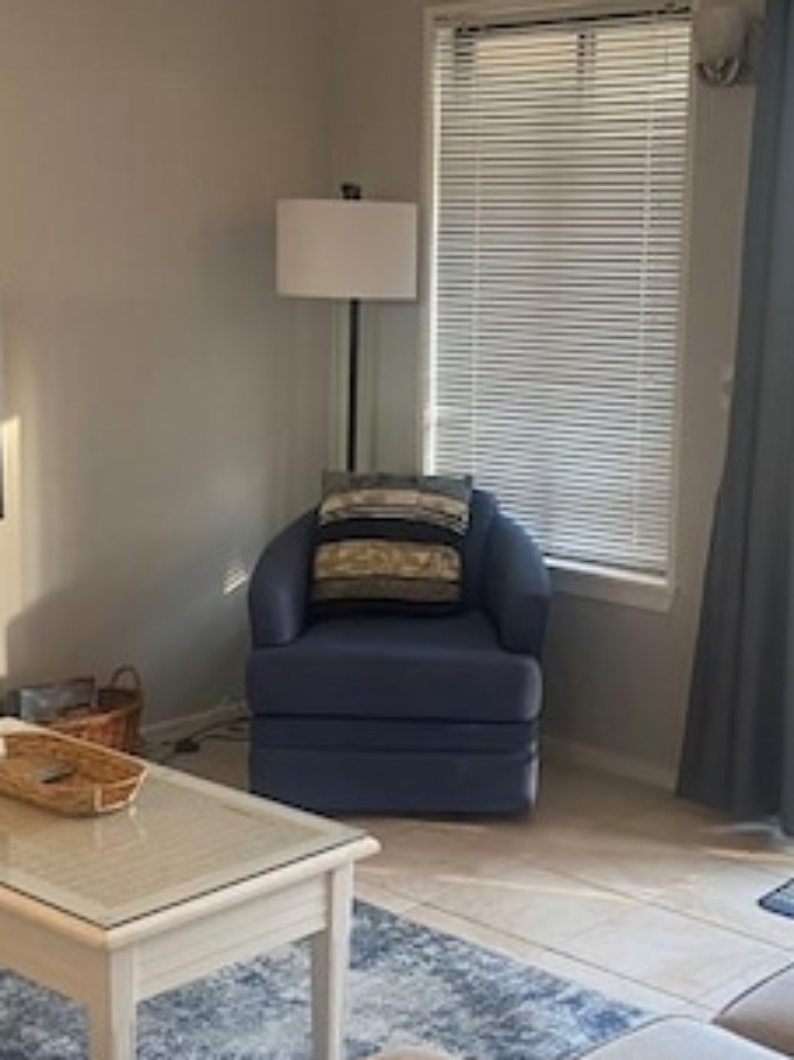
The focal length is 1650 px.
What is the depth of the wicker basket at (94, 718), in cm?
450.0
